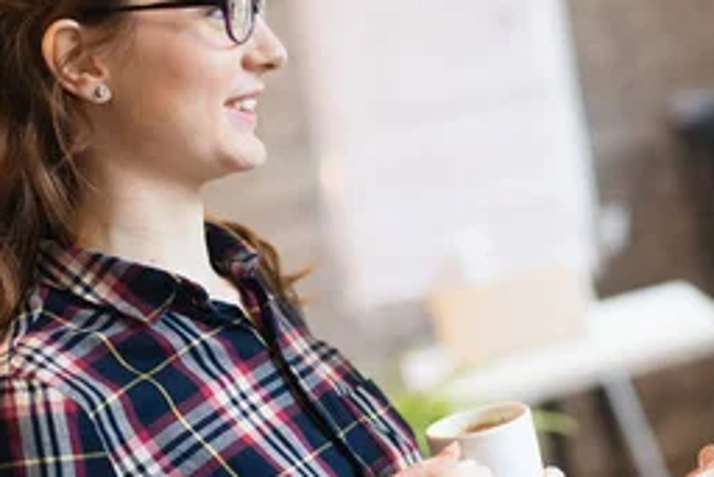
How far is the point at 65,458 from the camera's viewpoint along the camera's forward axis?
3.52 ft

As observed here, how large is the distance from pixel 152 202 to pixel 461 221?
482 cm

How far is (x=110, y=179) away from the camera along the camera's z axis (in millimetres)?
1270

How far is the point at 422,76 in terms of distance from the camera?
6.00m

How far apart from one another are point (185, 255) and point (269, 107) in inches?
193

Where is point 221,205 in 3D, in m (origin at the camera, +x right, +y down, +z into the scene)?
(-0.49, -0.12, 6.22)

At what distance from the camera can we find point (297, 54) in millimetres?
6116

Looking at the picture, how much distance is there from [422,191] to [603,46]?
83cm

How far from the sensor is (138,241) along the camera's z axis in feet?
4.13

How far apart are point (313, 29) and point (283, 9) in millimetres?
138

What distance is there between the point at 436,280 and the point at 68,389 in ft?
14.0

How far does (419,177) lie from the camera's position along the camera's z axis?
6037 mm

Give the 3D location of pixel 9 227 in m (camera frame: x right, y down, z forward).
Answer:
(-0.26, -0.01, 1.25)

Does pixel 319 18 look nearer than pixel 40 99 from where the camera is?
No

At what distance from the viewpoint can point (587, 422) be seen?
6297mm

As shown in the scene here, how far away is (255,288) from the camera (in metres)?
1.34

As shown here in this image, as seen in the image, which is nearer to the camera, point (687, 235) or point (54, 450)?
point (54, 450)

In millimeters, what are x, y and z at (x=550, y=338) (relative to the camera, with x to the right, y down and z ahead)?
(522, 271, 4556)

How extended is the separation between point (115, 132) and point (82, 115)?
3cm

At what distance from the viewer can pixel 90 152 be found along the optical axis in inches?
50.2
